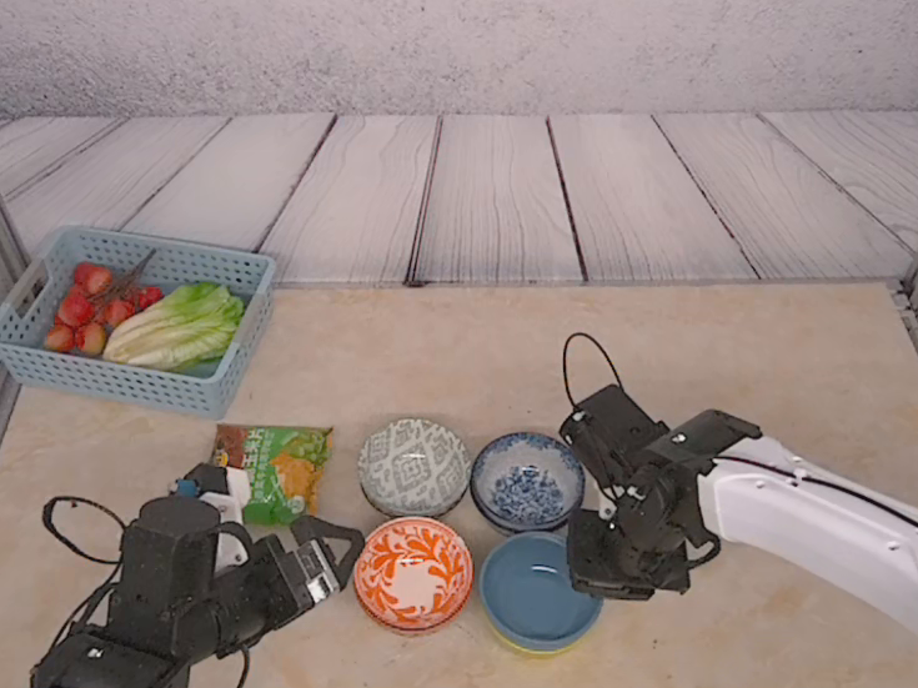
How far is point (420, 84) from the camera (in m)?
1.057
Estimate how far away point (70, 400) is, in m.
1.112
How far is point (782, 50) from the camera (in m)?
1.019
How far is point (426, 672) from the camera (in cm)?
90.5
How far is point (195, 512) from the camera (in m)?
0.668
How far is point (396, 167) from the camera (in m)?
1.137
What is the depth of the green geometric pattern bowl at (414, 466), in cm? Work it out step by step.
Actual span: about 11.5 cm
Endpoints: (364, 442), (463, 491)
Span in the image = sqrt((463 - 364)^2 + (491 - 442)^2) = 110 px
Focal length: about 940 px
Distance from the camera = focal length * actual span / span in the image = 940 * 11.5 / 110 = 98.3 cm
